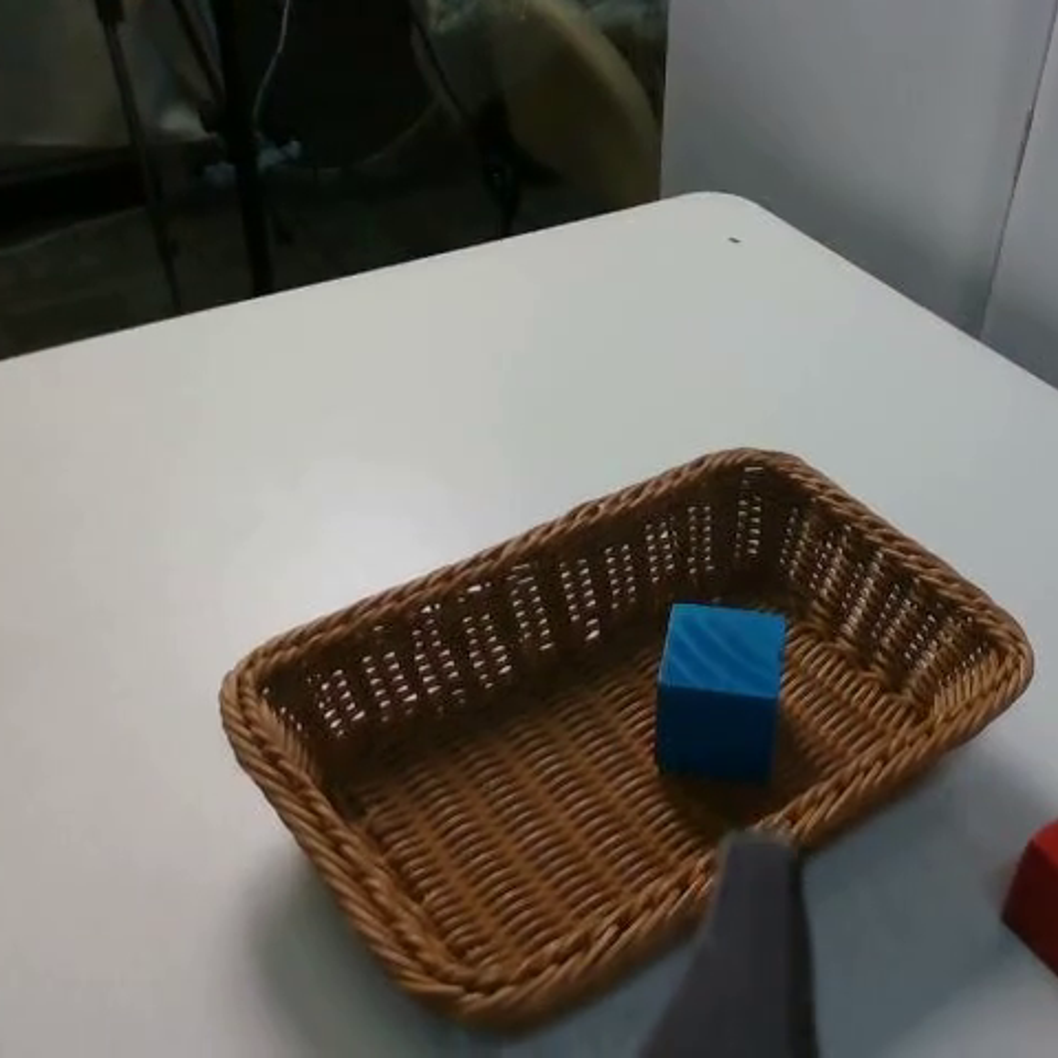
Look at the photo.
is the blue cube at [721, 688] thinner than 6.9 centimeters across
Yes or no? Yes
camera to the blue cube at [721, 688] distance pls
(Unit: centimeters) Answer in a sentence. The blue cube at [721, 688] sits 53.2 centimeters from the camera.
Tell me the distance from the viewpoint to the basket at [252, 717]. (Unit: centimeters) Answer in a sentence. The distance between the lens and the basket at [252, 717] is 50.3 centimeters.
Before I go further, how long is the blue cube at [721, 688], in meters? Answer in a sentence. Measured along its longest side, the blue cube at [721, 688] is about 0.072 meters.
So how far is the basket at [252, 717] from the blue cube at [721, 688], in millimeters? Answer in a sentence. The segment joining the basket at [252, 717] and the blue cube at [721, 688] has a length of 179 millimeters.
